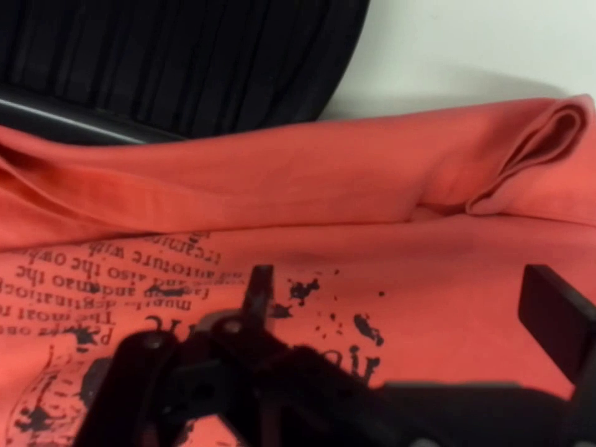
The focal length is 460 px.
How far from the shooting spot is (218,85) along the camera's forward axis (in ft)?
0.619

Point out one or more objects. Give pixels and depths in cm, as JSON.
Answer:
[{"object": "coral-red cloth", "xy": [292, 180], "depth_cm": 16.5}]

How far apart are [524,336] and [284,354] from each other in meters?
0.140

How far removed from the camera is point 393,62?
19.5cm

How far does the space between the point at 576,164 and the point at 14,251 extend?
8.83 inches

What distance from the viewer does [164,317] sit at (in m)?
0.185

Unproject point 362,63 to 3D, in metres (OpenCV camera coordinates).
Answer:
(0.028, -0.069, 0.195)

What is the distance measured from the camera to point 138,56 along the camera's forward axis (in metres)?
0.187

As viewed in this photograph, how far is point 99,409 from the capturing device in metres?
0.088

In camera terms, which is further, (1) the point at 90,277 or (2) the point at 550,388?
(2) the point at 550,388

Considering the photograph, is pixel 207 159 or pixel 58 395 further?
pixel 58 395

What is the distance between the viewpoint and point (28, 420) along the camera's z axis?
0.585 feet

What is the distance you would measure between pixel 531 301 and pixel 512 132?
68 mm

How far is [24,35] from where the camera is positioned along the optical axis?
18.6 cm

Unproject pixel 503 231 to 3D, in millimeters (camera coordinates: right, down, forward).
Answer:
(82, 3, 181)

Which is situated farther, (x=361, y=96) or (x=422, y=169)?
(x=361, y=96)

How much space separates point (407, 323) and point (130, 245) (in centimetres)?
11.5

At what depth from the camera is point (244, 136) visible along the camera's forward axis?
15.6 centimetres
